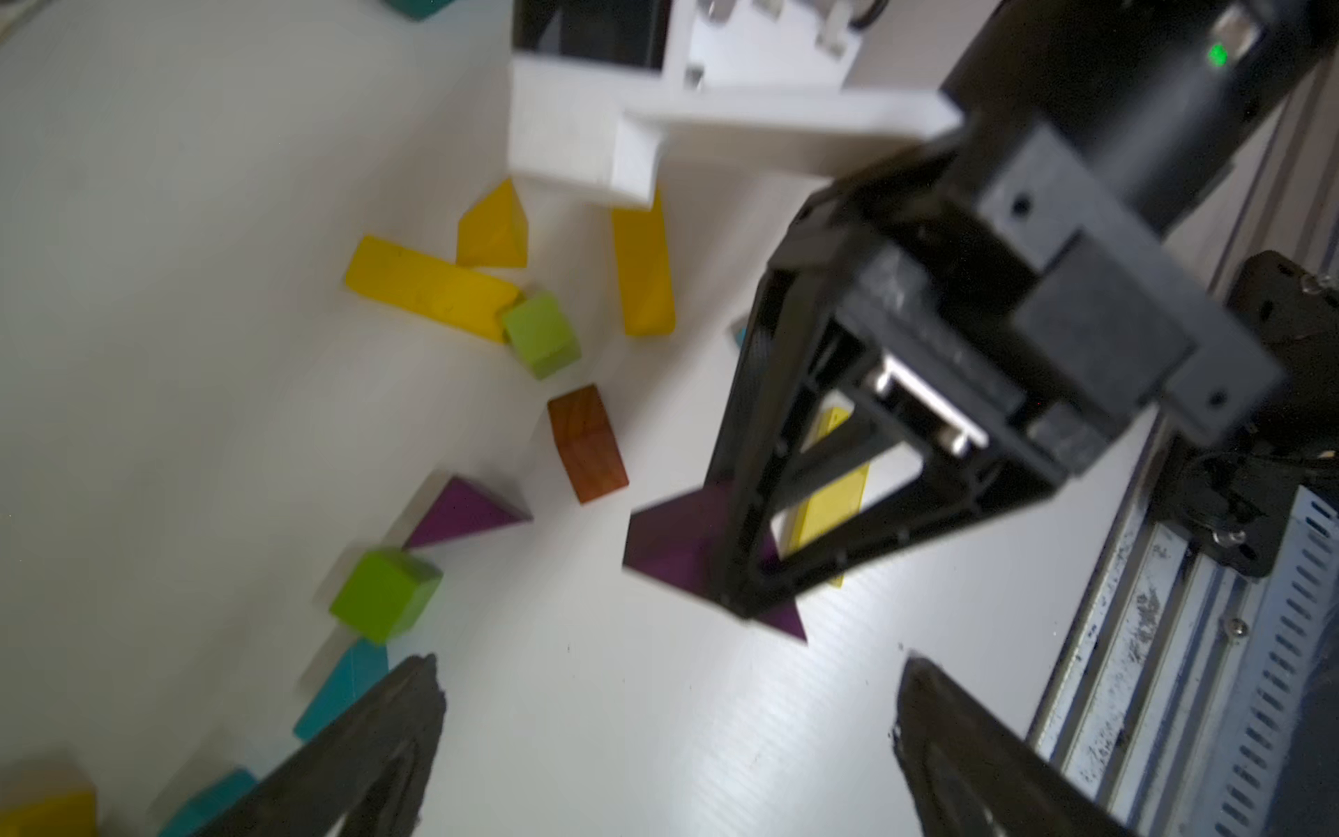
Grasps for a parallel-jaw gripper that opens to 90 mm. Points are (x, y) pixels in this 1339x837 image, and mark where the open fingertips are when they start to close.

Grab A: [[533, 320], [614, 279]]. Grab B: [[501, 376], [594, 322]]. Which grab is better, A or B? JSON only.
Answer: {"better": "B", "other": "finger_hits_object"}

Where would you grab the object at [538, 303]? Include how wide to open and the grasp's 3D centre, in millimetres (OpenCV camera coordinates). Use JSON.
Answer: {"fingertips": [[504, 365], [586, 319]], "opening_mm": 51, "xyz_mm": [-68, -39, 261]}

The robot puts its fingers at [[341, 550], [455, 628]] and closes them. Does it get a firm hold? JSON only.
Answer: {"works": true}

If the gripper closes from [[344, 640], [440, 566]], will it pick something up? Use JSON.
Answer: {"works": false, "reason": "blocked"}

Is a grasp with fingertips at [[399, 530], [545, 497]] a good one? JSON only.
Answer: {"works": false, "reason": "blocked"}

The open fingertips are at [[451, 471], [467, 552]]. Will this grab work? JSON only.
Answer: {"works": true}

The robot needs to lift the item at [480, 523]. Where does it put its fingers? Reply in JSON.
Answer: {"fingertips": [[465, 458], [480, 557]]}

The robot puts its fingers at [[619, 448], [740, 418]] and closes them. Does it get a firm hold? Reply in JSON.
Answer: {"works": false, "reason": "finger_hits_object"}

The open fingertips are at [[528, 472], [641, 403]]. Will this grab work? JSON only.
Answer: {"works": true}

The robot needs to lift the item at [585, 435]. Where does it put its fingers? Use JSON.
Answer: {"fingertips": [[541, 457], [630, 423]]}

